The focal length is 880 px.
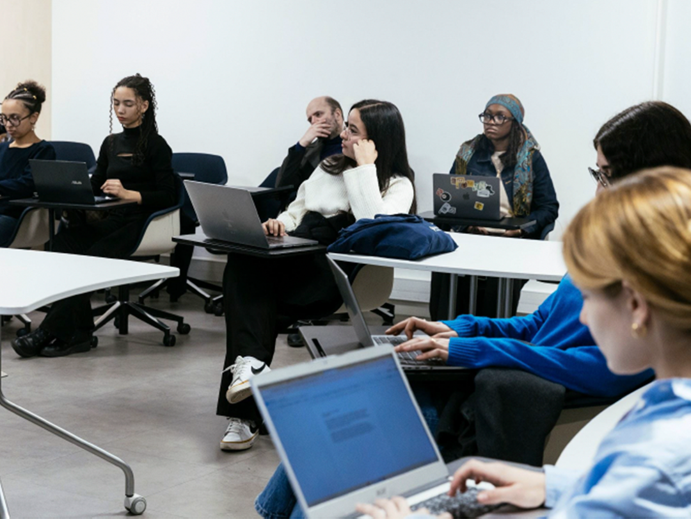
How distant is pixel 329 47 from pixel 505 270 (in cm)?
345

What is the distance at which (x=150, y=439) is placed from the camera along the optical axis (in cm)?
309

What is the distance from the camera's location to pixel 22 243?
188 inches

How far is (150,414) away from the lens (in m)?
3.35

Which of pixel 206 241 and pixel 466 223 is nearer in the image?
pixel 206 241

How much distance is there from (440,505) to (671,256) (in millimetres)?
440

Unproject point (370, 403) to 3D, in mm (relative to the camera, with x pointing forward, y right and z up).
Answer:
(1088, 30, -178)

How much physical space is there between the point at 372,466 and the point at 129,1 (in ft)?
19.1

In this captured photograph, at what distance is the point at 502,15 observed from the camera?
5.17 meters

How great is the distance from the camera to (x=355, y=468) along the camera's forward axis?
1050 millimetres

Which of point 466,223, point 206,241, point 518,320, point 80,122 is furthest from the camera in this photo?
point 80,122

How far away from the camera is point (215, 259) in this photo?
6009 mm

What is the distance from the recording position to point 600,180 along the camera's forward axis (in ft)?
6.19

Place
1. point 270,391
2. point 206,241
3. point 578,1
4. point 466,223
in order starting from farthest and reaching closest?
point 578,1 > point 466,223 > point 206,241 > point 270,391

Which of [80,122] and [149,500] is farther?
[80,122]

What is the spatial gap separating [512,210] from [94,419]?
226 cm

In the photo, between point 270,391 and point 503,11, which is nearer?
point 270,391

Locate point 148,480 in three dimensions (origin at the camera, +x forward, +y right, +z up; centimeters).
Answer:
(271, -61, -68)

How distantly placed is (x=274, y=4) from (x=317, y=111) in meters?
1.49

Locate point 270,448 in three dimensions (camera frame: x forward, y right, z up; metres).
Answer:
(3.04, -0.26, -0.65)

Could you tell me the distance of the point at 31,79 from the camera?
21.8 ft

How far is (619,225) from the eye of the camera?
0.82 meters

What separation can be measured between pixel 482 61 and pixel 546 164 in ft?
3.29
